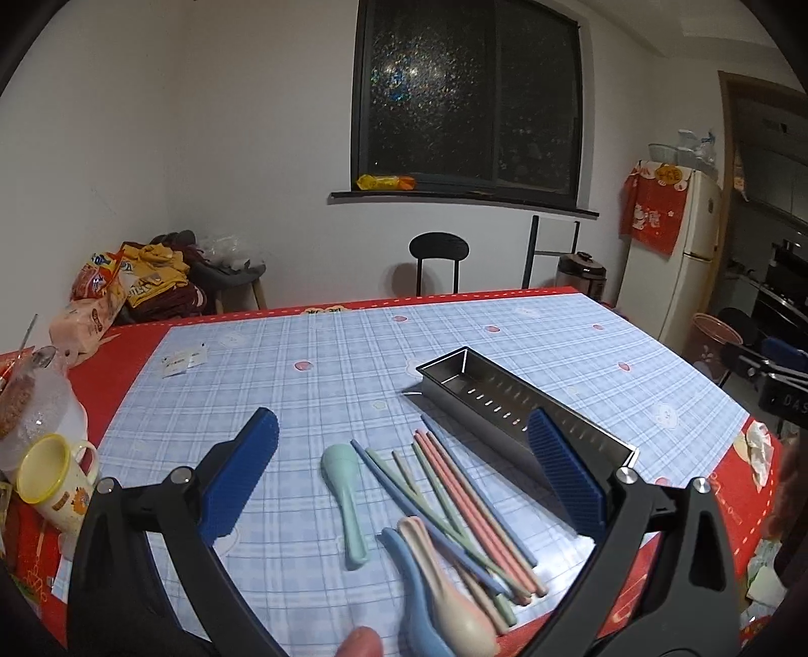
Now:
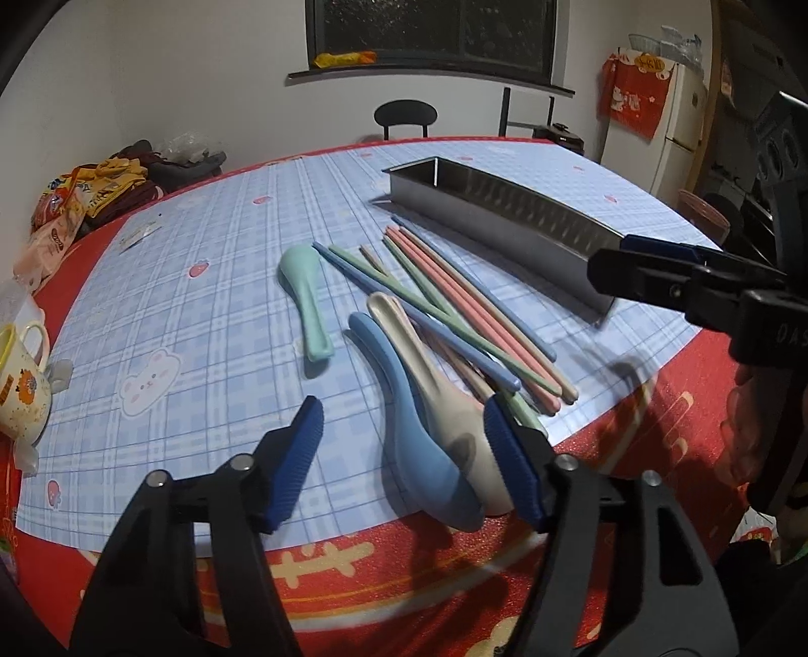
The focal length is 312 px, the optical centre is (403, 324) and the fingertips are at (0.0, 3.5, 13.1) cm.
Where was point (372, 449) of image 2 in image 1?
[392, 623]
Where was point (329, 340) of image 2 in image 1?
[366, 545]
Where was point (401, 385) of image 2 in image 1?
[418, 589]
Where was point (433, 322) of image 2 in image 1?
[447, 539]
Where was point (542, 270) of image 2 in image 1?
[542, 482]
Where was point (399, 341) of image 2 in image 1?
[419, 554]
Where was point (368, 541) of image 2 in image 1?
out of view
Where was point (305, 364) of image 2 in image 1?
[346, 559]
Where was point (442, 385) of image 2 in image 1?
[447, 589]
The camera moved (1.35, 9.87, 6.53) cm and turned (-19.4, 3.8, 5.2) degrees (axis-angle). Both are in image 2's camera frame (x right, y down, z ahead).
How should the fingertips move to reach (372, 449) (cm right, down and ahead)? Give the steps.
Match in image 1: (392, 623)
Lens distortion: too large to triangulate
Depth: about 15.5 cm
Right of the camera: about -1.7 cm
Down from the camera: about 6.6 cm
Offset = (right, down, depth) - fingertips = (-1.7, 6.6, 15.5) - (0.0, 3.5, 13.1) = (-1.7, 3.1, 2.4) cm
Would closing now pinch that exact spot? no
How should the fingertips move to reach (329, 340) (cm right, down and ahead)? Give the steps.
Match in image 1: (366, 545)
Lens distortion: too large to triangulate
Depth: about 19.4 cm
Right of the camera = (x - centre x) * depth / focal length = (329 - 403) * 19.4 / 312 = -4.6 cm
Down from the camera = (y - centre y) * depth / focal length = (340 - 324) * 19.4 / 312 = 1.0 cm
Offset = (right, down, depth) - fingertips = (-4.6, 1.0, 19.4) - (0.0, 3.5, 13.1) = (-4.6, -2.5, 6.3) cm
Would closing now pinch that exact spot? no
